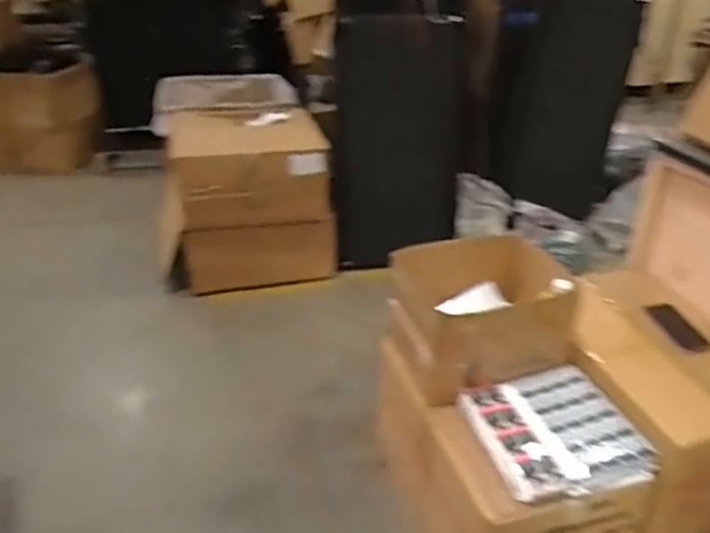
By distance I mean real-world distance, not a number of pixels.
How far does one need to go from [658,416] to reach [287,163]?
1589 mm

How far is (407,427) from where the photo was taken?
1.456 metres

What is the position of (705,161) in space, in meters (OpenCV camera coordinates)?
(0.819, -0.245, 1.532)

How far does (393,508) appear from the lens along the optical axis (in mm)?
1543

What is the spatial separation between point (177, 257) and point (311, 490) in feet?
4.322

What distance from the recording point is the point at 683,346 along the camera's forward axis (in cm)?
151.8

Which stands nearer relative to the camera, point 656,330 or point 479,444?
point 479,444

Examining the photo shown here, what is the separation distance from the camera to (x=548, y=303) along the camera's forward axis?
1.394 meters

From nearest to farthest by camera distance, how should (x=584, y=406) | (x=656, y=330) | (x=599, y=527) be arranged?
(x=599, y=527)
(x=584, y=406)
(x=656, y=330)

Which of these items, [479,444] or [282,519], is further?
[282,519]

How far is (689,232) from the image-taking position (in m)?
1.608

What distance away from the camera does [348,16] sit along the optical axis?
8.603 feet

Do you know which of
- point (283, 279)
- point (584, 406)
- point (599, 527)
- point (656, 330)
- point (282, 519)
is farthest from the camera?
point (283, 279)

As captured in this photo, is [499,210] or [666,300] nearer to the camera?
[666,300]

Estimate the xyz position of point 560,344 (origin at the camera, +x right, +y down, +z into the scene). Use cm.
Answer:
(44.7, 17.0, 142.7)

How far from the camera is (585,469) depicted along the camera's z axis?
1.197 m

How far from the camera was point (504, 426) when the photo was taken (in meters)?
1.300

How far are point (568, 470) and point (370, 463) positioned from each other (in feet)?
2.282

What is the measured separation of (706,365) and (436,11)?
169.2 centimetres

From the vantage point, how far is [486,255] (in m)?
1.615

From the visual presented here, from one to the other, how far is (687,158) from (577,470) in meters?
0.845

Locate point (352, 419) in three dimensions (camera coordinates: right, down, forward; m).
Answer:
(-0.009, 0.537, 2.293)

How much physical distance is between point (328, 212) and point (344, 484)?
1.166 metres
